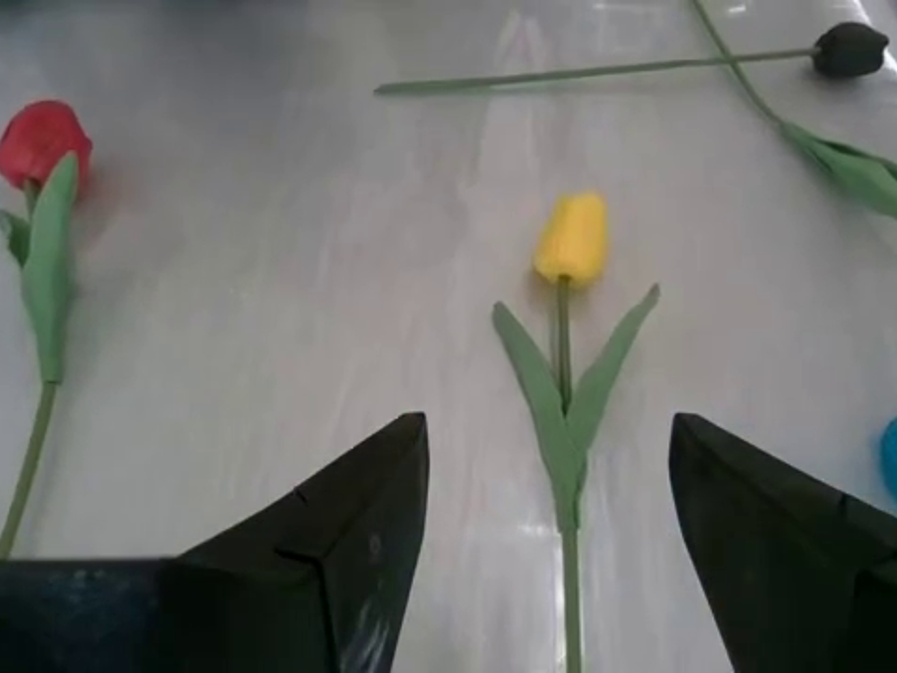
Which way should I push the thin stem seen at (569,533) to get it farther from the green stem seen at (8,535): left or right, from the camera's view? right
For a person facing the camera, which one is on their left, the green stem seen at (8,535) or the thin stem seen at (569,533)? the thin stem
